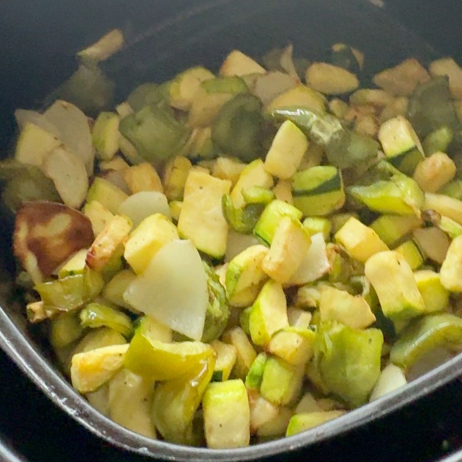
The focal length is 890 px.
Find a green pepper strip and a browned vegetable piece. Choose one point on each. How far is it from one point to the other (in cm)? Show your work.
Green pepper strip: at (330, 136), depth: about 39.1 cm
Browned vegetable piece: at (49, 236), depth: about 37.1 cm
Gap in the image plane: about 12.8 cm
Depth gap = 39.1 - 37.1 = 2.0 cm
Distance = sqrt(gap in the image plane^2 + depth gap^2) = sqrt(12.8^2 + 2.0^2) = 13.0 cm
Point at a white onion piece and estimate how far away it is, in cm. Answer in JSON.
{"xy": [173, 289], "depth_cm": 35.0}
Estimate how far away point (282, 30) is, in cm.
43.1
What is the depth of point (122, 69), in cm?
42.8
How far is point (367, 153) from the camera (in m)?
0.394
